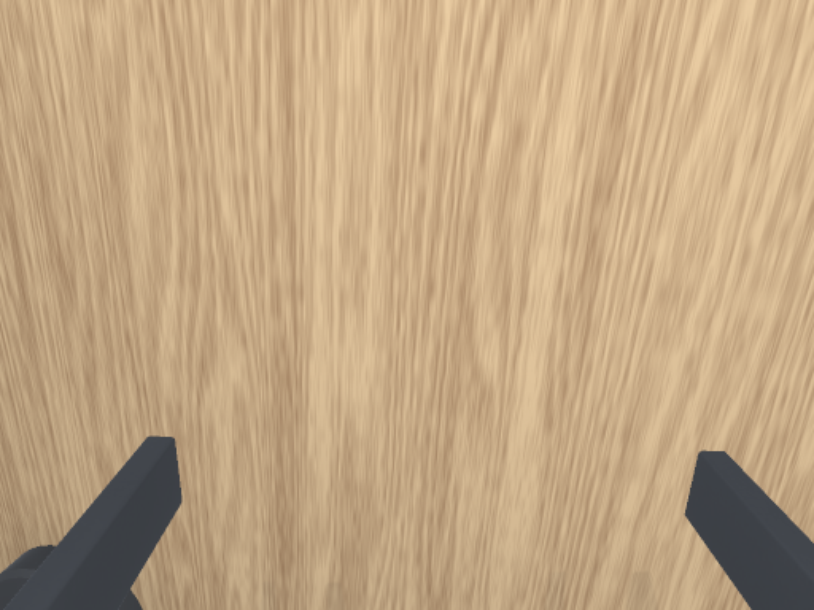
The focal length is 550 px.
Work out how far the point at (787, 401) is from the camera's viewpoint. It's about 19.4 cm away.
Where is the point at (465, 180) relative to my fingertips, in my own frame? Should be 1.4 cm right, 5.2 cm up and 9.8 cm forward.
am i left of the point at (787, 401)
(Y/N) Y
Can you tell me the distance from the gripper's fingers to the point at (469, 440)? Close to 11.5 cm.
